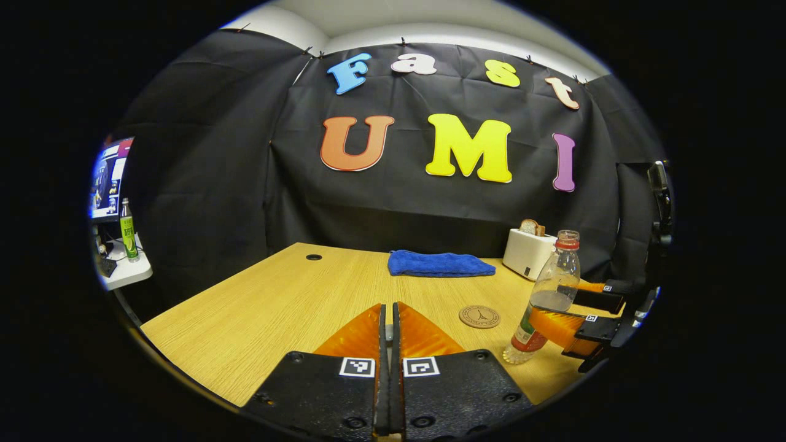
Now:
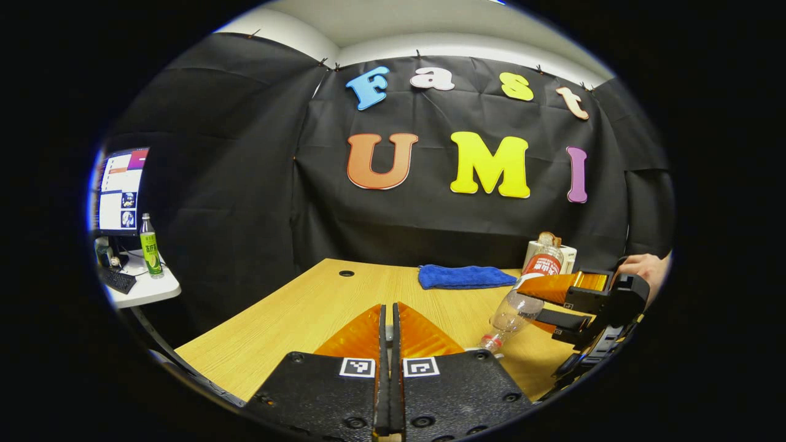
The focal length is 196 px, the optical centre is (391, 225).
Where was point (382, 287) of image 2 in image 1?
[348, 272]
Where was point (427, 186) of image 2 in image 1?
[401, 168]
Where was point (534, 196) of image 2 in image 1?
[516, 181]
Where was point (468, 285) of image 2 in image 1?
[440, 271]
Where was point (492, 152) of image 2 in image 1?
[472, 135]
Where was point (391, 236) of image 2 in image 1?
[362, 219]
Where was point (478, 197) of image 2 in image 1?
[455, 181]
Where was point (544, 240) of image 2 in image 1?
[526, 228]
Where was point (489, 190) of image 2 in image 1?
[467, 173]
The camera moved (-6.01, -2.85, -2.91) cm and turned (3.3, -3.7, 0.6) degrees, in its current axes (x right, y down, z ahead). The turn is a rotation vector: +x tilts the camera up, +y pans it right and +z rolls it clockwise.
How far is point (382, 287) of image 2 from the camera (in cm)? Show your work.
Match in image 1: (348, 272)
Lens distortion: too large to triangulate
Depth by eye ≈ 53.4 cm
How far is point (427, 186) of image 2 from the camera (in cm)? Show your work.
Match in image 1: (401, 168)
Lens distortion: too large to triangulate
Depth by eye ≈ 74.1 cm
